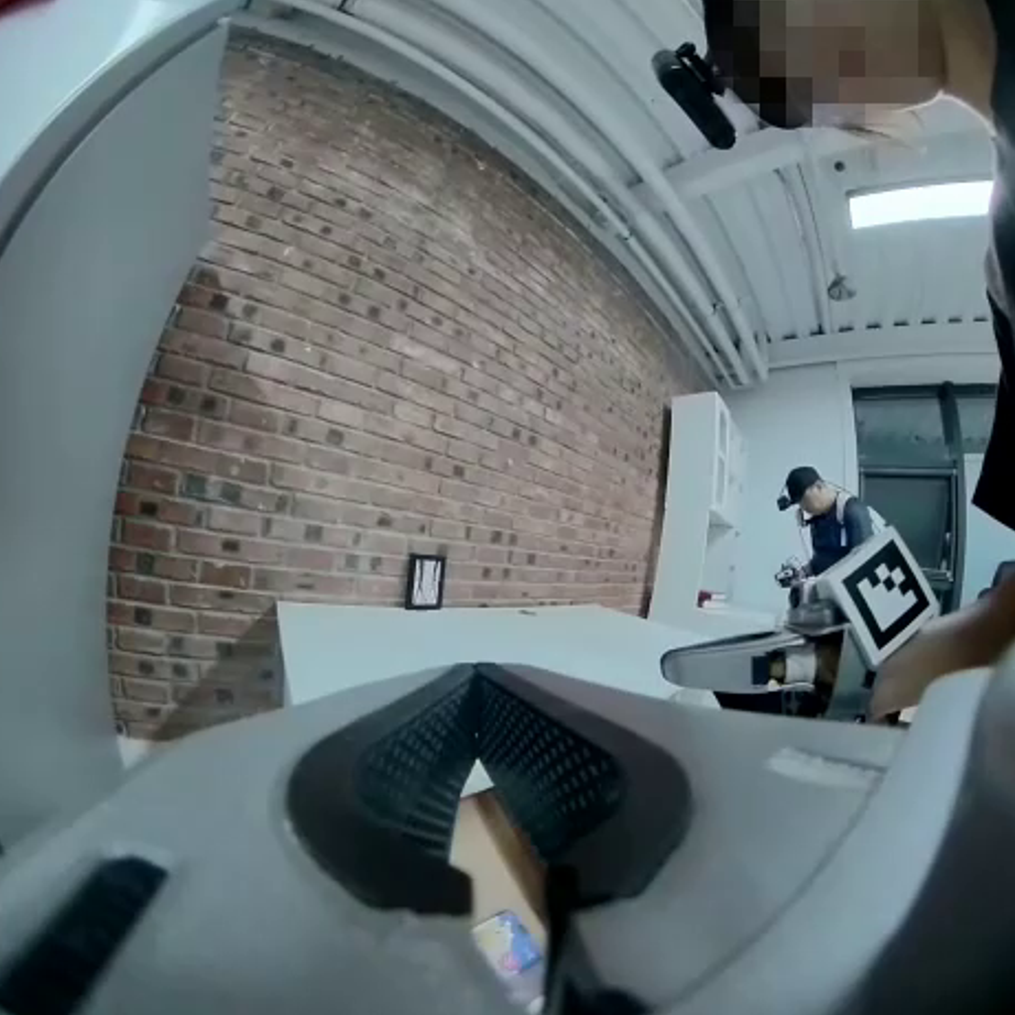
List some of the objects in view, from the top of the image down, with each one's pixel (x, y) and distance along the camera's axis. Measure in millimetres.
1. white shelf cabinet: [707, 463], 1519 mm
2. black picture frame: [419, 566], 888 mm

